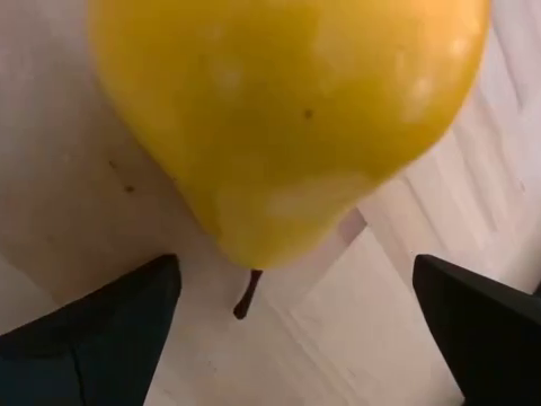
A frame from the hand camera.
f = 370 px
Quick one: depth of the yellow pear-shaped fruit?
0.054 m

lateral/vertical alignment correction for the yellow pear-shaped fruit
Left by 0.008 m, up by 0.051 m

